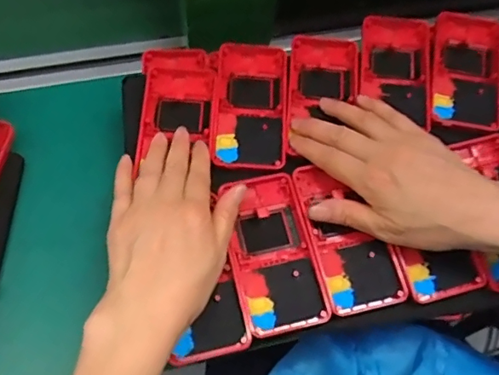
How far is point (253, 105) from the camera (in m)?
0.445
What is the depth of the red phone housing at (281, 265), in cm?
39.9
